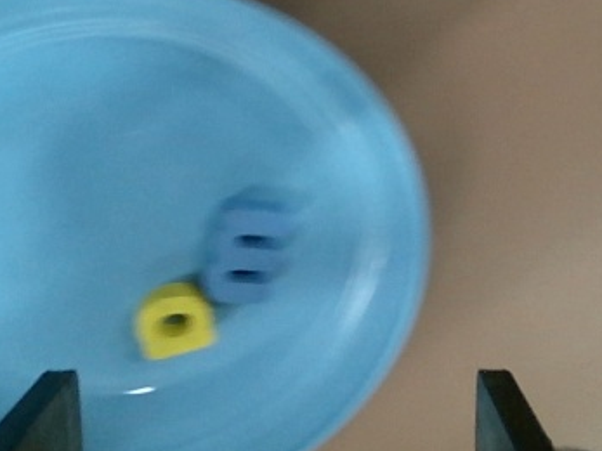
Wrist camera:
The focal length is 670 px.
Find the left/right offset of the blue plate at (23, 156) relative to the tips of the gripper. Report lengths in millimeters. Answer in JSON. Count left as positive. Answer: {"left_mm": 78}
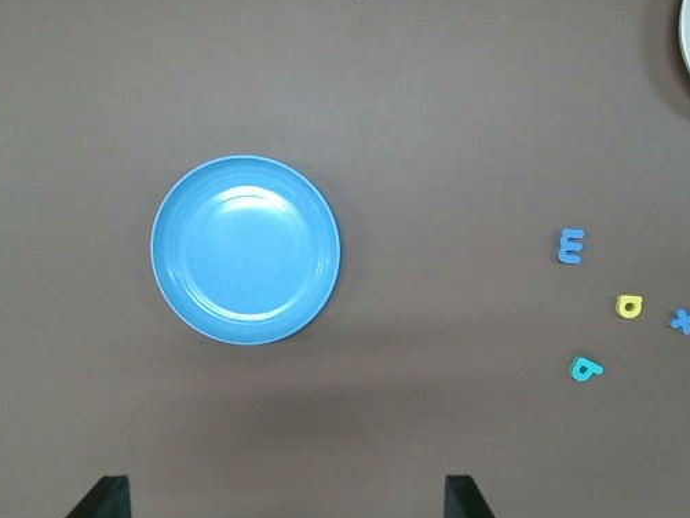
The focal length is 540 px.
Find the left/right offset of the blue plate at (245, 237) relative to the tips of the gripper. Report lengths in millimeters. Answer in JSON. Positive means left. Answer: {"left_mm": 72}
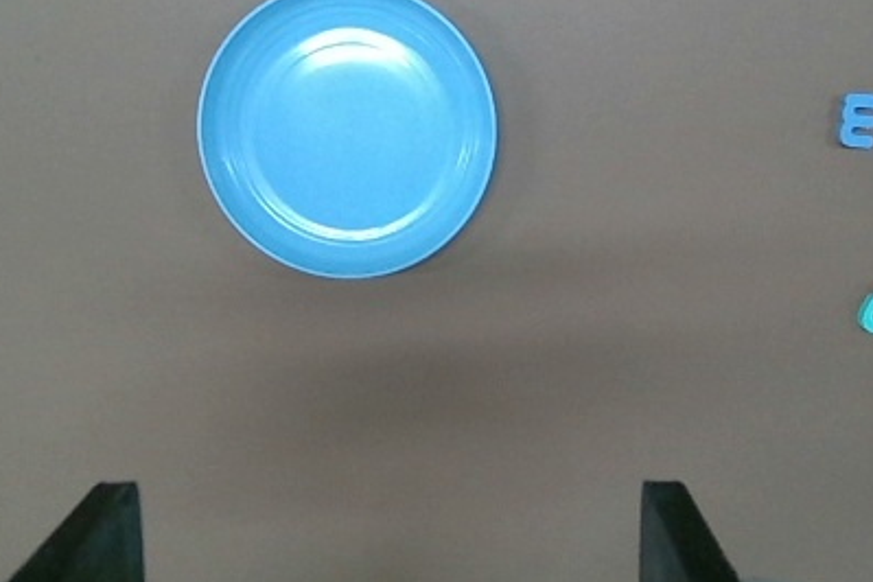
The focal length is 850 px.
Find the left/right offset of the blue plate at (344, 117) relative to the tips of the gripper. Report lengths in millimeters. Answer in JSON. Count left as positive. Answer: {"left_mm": 60}
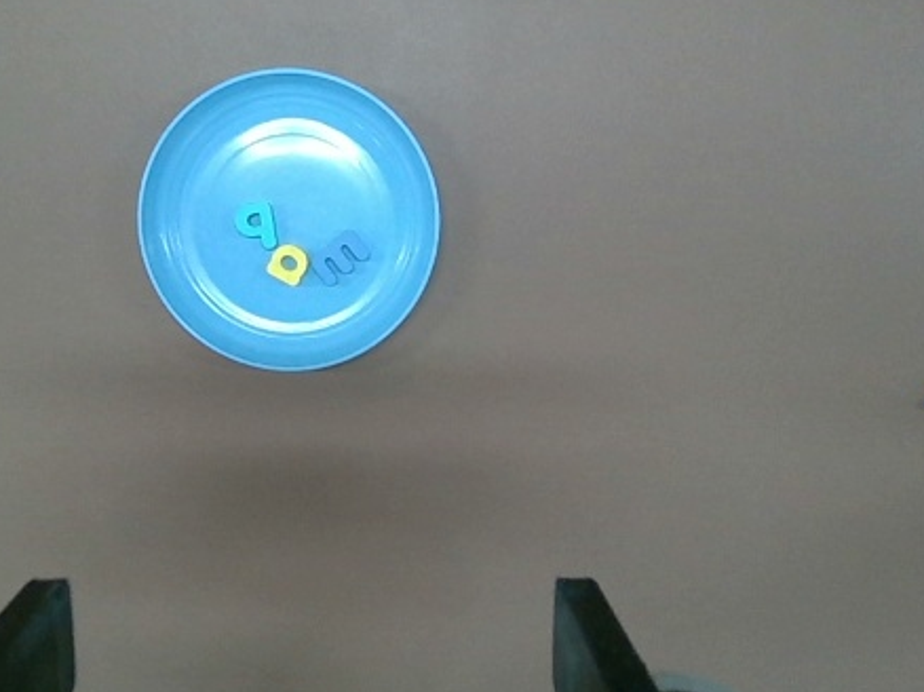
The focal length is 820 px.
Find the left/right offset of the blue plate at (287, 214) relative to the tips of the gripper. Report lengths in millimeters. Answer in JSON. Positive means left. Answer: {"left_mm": 44}
